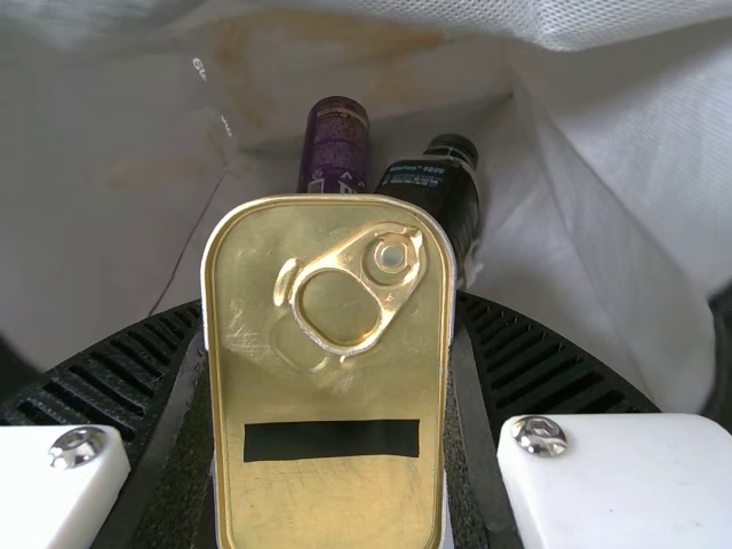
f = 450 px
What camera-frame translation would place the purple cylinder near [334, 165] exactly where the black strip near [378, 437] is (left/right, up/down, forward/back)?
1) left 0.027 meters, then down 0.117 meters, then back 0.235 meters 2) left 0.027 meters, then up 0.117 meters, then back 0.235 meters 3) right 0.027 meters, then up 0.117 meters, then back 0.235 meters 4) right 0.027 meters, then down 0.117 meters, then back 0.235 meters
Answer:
4
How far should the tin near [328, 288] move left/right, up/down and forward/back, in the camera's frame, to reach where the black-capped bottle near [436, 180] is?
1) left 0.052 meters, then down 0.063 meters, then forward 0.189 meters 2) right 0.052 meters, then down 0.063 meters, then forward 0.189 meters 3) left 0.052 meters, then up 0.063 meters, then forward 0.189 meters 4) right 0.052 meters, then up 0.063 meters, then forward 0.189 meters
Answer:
4
